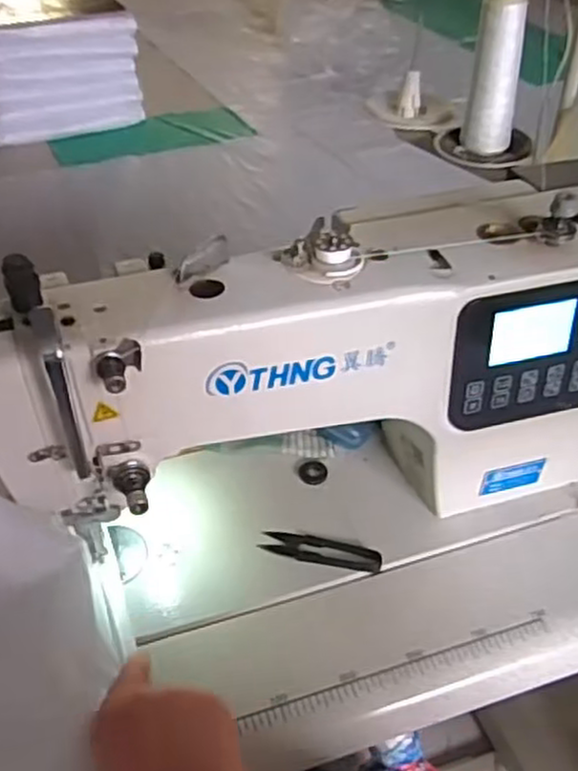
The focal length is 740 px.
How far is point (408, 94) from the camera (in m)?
0.941
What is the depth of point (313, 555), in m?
0.593
